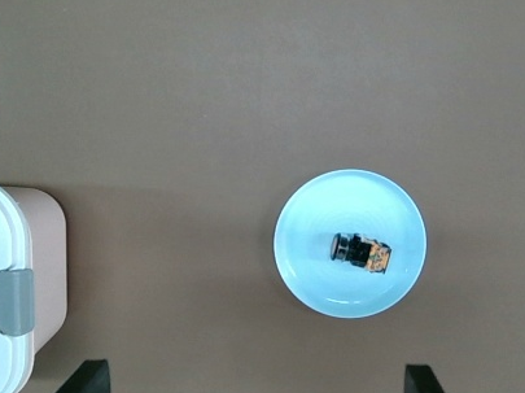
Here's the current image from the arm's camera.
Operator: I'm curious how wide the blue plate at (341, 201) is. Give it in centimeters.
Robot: The width across the blue plate at (341, 201) works out to 18.4 cm.
